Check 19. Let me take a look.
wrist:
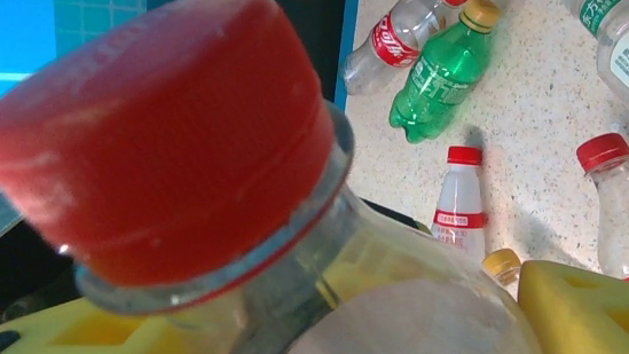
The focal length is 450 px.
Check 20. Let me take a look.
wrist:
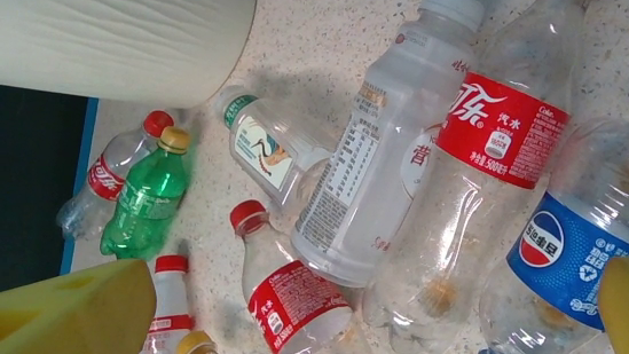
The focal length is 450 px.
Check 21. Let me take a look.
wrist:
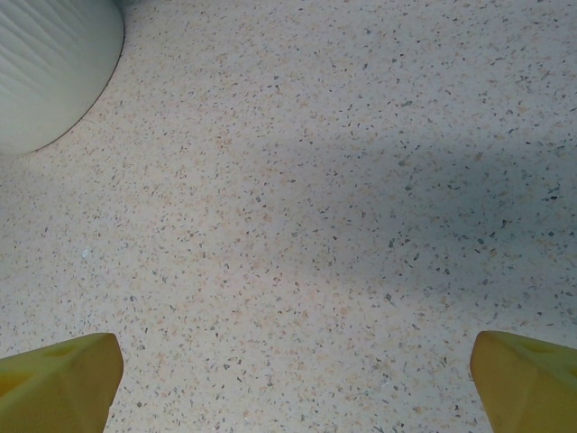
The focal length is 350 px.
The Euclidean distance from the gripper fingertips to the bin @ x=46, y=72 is 35.9 centimetres.
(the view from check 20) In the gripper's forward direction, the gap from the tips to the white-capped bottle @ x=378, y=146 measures 16.8 centimetres.
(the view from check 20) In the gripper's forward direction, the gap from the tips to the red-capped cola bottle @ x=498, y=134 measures 13.3 centimetres.
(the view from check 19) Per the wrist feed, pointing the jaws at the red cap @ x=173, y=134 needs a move up.
